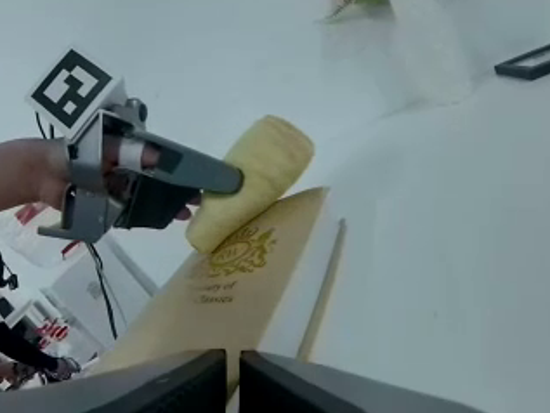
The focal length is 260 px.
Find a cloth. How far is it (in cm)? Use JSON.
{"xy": [257, 162], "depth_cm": 23.6}
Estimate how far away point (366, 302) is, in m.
0.16
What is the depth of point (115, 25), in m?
0.55
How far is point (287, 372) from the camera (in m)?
0.09
